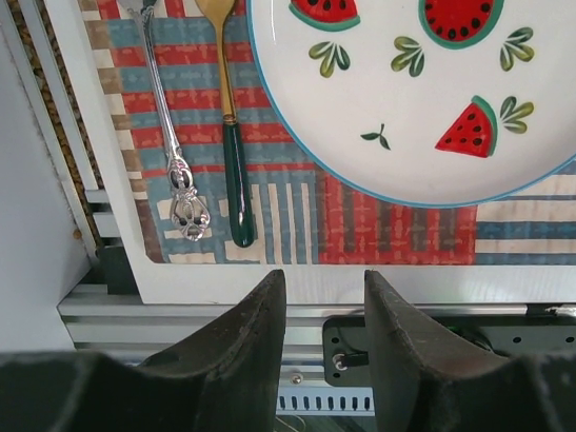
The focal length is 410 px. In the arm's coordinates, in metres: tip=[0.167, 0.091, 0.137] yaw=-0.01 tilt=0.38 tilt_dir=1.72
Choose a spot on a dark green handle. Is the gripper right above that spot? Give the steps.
Dark green handle: at (240, 216)
Going straight down, the gripper lands at: (336, 176)
Error right in the image: about -0.063 m
Error up in the image: about -0.033 m
Image right, in the arm's axes = (cos(yaw), sin(yaw)) = (cos(-0.01), sin(-0.01)) = (1.000, -0.010)
Image up, in the arm's axes = (-sin(yaw), cos(yaw)) = (0.010, 1.000)
Move = error right * image right + error up * image up = -0.063 * (1.000, -0.010) + (-0.033) * (0.010, 1.000) = (-0.063, -0.032) m
Goal = tip + move = (0.167, 0.091) + (-0.063, -0.032) = (0.104, 0.059) m
Distance to move = sqrt((-0.063)^2 + (-0.032)^2) = 0.071 m
Lined up (within 0.02 m)? 0.071 >= 0.02, so no
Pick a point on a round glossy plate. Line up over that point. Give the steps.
Round glossy plate: at (447, 90)
Going straight down, the gripper lands at: (336, 176)
Error right in the image: about 0.061 m
Error up in the image: about 0.047 m
Image right, in the arm's axes = (cos(yaw), sin(yaw)) = (cos(-0.01), sin(-0.01)) = (1.000, -0.010)
Image up, in the arm's axes = (-sin(yaw), cos(yaw)) = (0.010, 1.000)
Move = error right * image right + error up * image up = 0.061 * (1.000, -0.010) + 0.047 * (0.010, 1.000) = (0.061, 0.046) m
Goal = tip + move = (0.167, 0.091) + (0.061, 0.046) = (0.228, 0.137) m
Distance to move = sqrt(0.061^2 + 0.046^2) = 0.076 m
Lined up before the move (within 0.02 m)? 0.076 >= 0.02, so no
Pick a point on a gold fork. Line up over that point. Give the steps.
Gold fork: at (215, 1)
Going straight down, the gripper lands at: (336, 176)
Error right in the image: about -0.065 m
Error up in the image: about 0.090 m
Image right, in the arm's axes = (cos(yaw), sin(yaw)) = (cos(-0.01), sin(-0.01)) = (1.000, -0.010)
Image up, in the arm's axes = (-sin(yaw), cos(yaw)) = (0.010, 1.000)
Move = error right * image right + error up * image up = -0.065 * (1.000, -0.010) + 0.090 * (0.010, 1.000) = (-0.064, 0.091) m
Goal = tip + move = (0.167, 0.091) + (-0.064, 0.091) = (0.103, 0.182) m
Distance to move = sqrt((-0.064)^2 + 0.091^2) = 0.111 m
Lined up before the move (within 0.02 m)? 0.111 >= 0.02, so no
